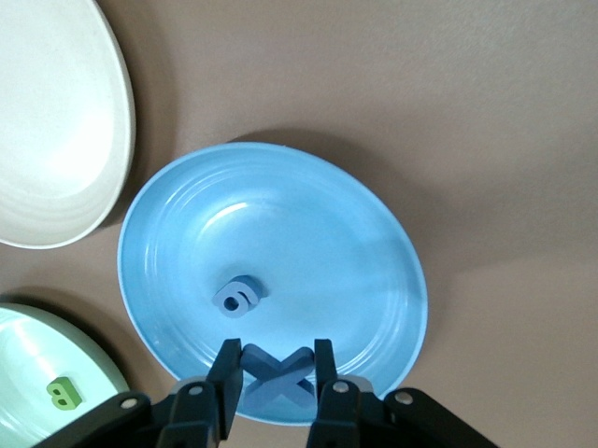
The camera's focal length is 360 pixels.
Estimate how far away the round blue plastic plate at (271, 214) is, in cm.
22.1
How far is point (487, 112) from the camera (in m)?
0.18
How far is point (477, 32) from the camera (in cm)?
17.0
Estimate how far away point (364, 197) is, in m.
0.19
